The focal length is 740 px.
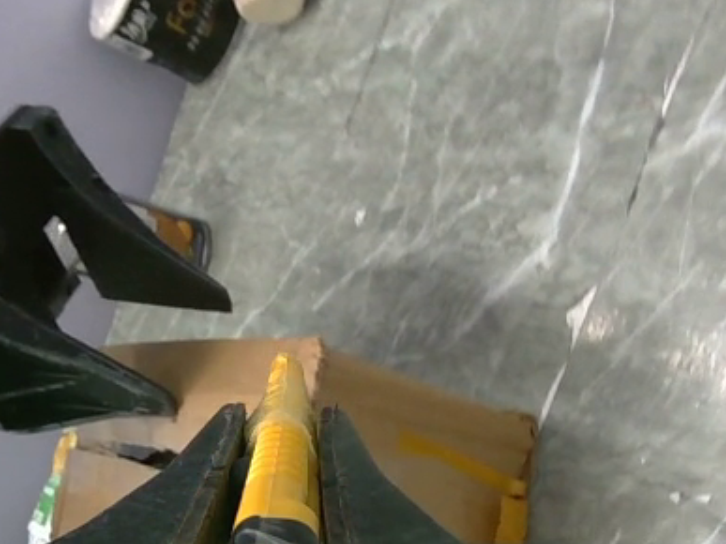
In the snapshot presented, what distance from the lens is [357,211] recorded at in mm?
487

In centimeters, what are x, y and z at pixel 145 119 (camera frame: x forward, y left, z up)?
(74.6, 22.1, 15.4)

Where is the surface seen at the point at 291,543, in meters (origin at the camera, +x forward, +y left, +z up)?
(0.090, 0.009, -0.034)

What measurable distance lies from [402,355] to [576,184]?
13.2cm

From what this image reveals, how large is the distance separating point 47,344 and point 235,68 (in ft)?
1.416

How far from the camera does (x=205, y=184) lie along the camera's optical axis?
653mm

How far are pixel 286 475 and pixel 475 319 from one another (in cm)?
29.5

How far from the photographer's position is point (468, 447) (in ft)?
1.068

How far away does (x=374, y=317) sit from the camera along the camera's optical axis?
1.473 ft

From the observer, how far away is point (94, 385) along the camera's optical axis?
29.8cm

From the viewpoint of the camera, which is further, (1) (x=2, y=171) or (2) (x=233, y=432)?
(1) (x=2, y=171)

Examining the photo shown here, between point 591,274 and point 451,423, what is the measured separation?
97 mm

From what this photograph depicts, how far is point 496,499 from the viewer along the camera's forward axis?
0.327m

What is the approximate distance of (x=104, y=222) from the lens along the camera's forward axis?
334 mm

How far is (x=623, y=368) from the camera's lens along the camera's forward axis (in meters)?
0.325

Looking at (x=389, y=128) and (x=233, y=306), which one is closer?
(x=389, y=128)

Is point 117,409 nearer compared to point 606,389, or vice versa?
point 117,409

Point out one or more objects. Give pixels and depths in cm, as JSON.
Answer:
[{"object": "box", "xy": [445, 434], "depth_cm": 32.0}, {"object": "dark cup", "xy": [166, 4], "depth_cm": 62.4}, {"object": "yellow utility knife", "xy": [282, 434], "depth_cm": 12.1}]
